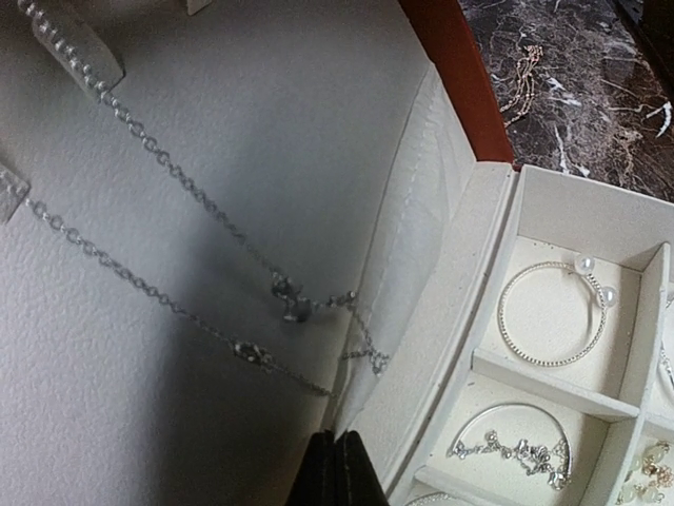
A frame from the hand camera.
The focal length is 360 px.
So how far away from us is the spot at (559, 300) in this picture? In centimetres, please. Format: JSON
=> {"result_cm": 15.3}
Which is further off, the spot at (508, 66) or the spot at (473, 149)? Format: JSON
=> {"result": "spot at (508, 66)"}
If you stretched a string from the spot at (508, 66) straight to the spot at (538, 242), how long would it be? In centimetres, please. Format: JSON
=> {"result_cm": 20.0}
Check whether the distance from the camera to the spot at (438, 365) exceeds 5.5 cm. Format: JSON
=> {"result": true}
